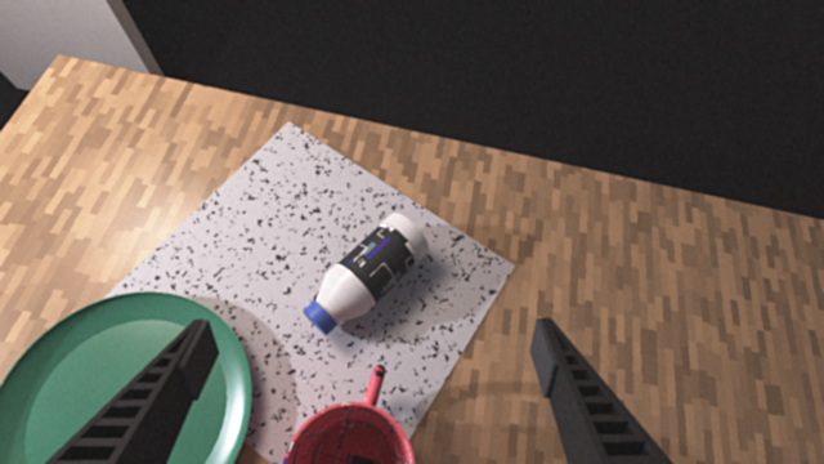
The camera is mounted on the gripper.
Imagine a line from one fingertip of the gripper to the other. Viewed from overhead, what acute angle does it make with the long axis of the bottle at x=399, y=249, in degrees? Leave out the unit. 47
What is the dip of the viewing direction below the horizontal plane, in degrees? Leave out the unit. 65
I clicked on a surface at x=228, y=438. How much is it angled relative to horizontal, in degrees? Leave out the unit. 23
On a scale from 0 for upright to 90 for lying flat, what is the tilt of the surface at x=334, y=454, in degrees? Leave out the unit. 90
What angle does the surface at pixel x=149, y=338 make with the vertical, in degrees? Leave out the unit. 90
